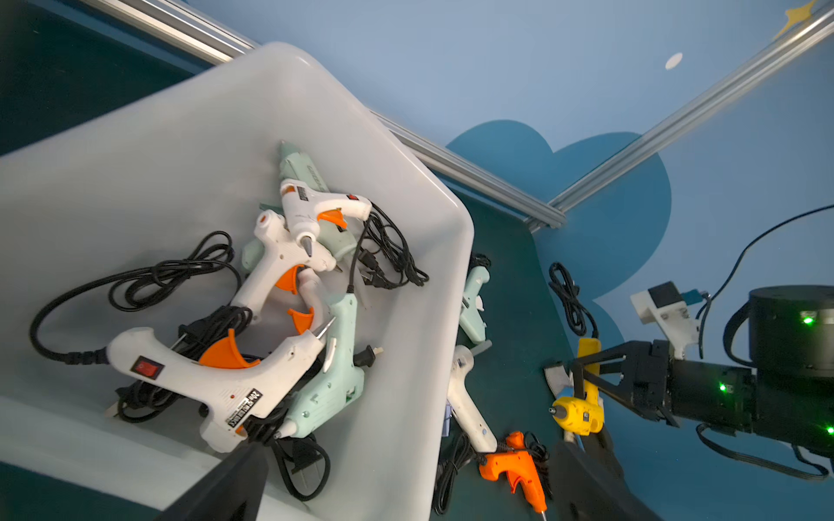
Operator: Hey, is the orange trigger near x=331, y=215 within 40 cm of your fingertips right now? Yes or no?
Robot: yes
Operator: How far are you from the black label near x=253, y=397? Measure from the fingertips.
Robot: about 17.5 cm
Operator: you're the gripper. is the white storage box near x=114, y=194 less than 30 cm from your fingertips? Yes or no?
Robot: yes
